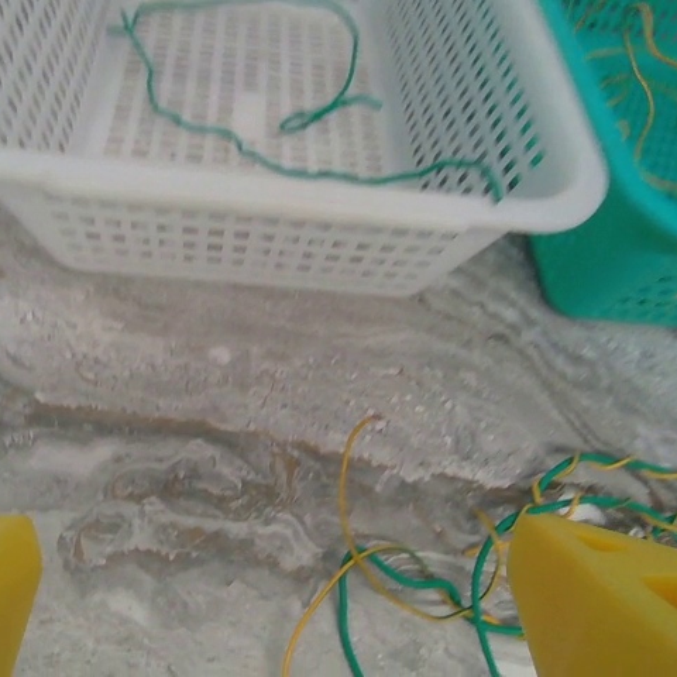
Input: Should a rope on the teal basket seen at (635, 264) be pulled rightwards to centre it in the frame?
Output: no
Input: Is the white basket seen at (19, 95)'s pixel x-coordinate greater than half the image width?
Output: no
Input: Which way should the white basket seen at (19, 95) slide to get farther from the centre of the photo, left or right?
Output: left
